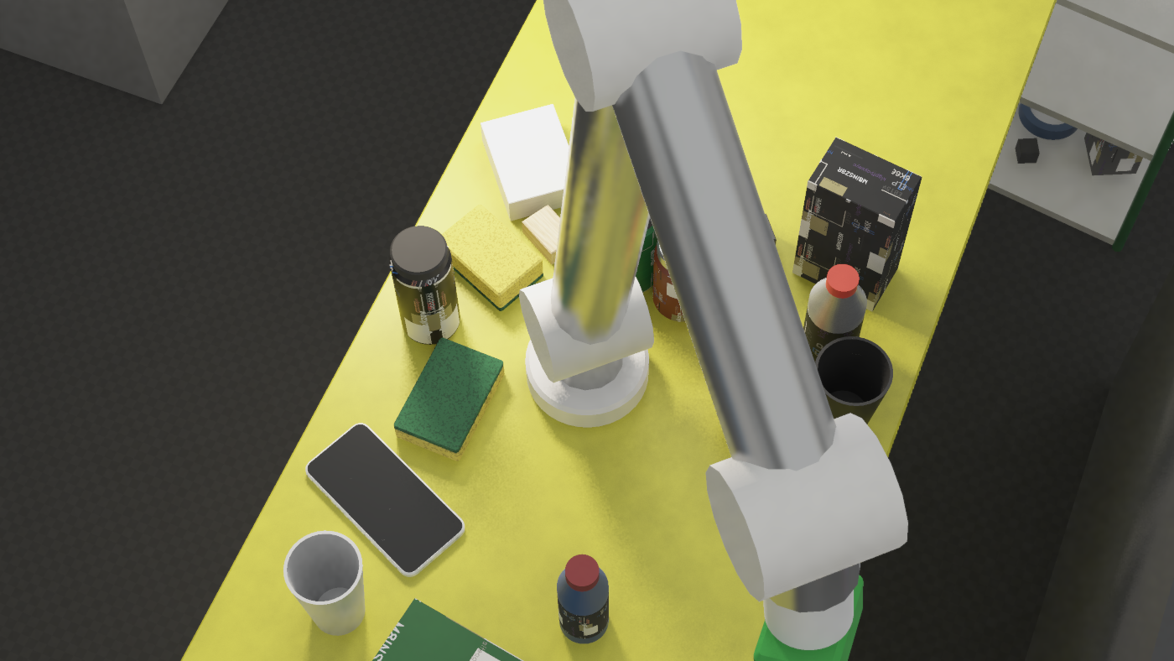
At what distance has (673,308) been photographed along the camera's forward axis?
1.849m

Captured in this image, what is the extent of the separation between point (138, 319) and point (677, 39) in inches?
75.71

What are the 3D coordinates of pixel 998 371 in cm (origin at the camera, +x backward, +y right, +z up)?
(-284.4, 63.5, -6.3)

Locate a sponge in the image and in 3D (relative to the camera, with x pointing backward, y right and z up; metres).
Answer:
(449, 398), at (-1.809, -0.135, -0.067)

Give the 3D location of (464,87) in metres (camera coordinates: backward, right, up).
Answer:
(-3.115, -0.206, 0.410)

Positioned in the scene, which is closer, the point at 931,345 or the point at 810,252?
the point at 810,252

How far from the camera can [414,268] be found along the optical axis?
1746 millimetres

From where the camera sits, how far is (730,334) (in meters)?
1.163

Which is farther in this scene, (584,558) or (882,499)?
(584,558)

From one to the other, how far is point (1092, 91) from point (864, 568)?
0.800 meters

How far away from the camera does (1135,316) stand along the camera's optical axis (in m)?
2.887

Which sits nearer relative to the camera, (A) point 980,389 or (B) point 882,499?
(B) point 882,499

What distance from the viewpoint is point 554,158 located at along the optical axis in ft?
6.345

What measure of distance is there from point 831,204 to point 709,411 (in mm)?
240

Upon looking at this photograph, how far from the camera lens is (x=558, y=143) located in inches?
76.48

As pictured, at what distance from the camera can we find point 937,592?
2671mm

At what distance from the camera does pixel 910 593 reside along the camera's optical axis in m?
2.671

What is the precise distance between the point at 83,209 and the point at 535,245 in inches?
52.59
